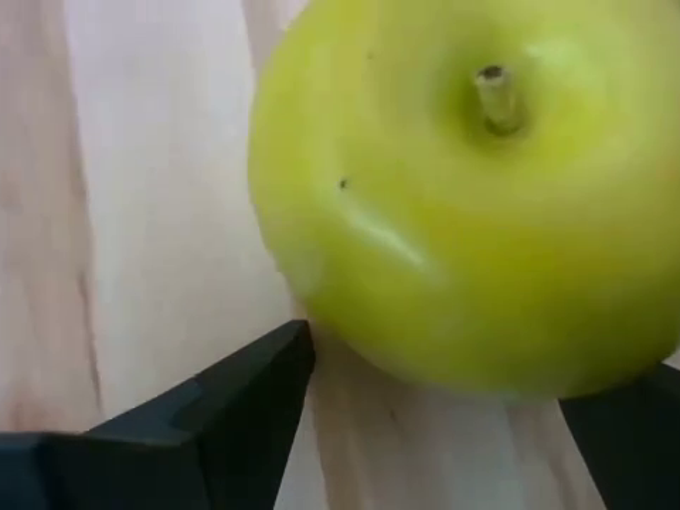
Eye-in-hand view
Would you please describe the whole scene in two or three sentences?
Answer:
A yellow-green apple with a short stem and a small dark speck sits on a light wooden surface. Dark gripper fingers are visible at the lower left and lower right of the view.
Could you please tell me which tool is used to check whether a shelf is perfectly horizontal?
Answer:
A spirit level
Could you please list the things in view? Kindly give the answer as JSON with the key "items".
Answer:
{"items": ["apple", "wooden surface", "gripper fingers"]}
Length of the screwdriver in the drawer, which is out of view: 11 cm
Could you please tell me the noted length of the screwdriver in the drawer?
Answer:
11 cm
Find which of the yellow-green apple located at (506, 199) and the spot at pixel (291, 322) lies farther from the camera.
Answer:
spot at pixel (291, 322)
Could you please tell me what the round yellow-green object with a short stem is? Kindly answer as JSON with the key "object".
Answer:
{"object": "apple"}
